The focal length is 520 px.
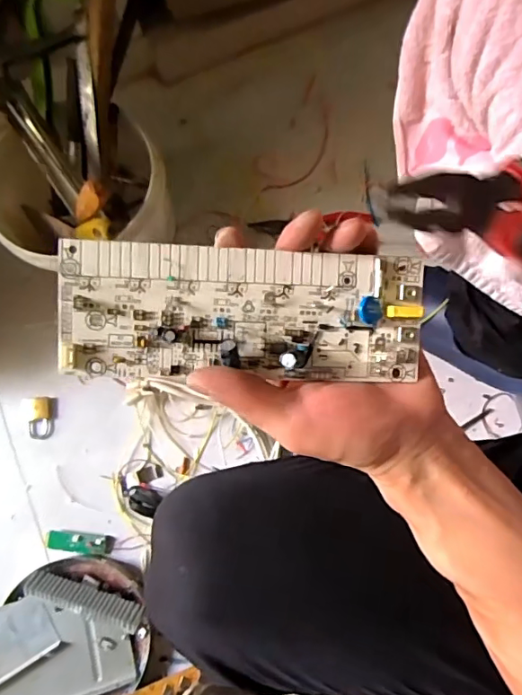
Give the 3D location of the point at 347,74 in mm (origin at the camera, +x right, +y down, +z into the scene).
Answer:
(145, -455, 859)

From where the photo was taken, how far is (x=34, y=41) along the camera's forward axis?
647 mm

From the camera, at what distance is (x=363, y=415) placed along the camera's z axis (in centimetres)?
26.5

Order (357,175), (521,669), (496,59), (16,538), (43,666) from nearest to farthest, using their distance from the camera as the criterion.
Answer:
1. (521,669)
2. (496,59)
3. (43,666)
4. (16,538)
5. (357,175)

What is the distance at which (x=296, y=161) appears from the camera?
84.6 centimetres

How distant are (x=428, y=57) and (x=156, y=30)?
532 mm

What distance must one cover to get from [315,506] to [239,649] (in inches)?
3.58

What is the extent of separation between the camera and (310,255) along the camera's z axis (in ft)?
0.92

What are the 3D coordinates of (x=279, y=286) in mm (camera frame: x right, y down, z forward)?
(11, -33, 280)

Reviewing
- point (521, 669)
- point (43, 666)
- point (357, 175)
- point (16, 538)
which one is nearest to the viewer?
point (521, 669)

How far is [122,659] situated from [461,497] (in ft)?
1.95

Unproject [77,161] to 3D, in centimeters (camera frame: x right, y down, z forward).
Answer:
(-24.0, -24.7, 71.0)

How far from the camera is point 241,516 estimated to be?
0.32 m

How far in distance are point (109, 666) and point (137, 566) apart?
12.1 centimetres

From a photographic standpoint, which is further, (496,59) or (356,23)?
(356,23)

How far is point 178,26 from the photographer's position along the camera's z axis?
81.7 cm

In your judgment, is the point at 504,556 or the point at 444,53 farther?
the point at 444,53

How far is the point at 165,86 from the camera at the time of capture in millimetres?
877

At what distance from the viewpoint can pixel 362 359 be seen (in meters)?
0.29

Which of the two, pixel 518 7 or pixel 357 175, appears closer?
pixel 518 7

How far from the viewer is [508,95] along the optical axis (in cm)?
38.7

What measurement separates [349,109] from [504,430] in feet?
1.86

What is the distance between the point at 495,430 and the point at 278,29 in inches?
28.39
